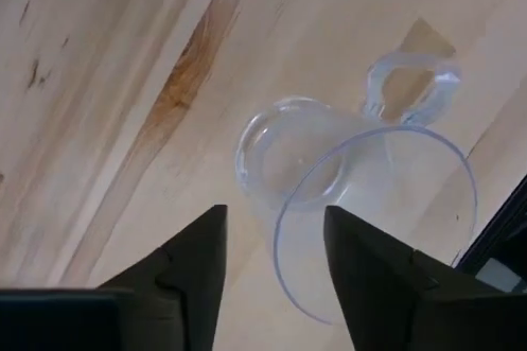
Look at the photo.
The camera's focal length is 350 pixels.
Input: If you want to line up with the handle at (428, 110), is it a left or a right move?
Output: right
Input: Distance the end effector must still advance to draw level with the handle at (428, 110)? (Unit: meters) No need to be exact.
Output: 0.10 m
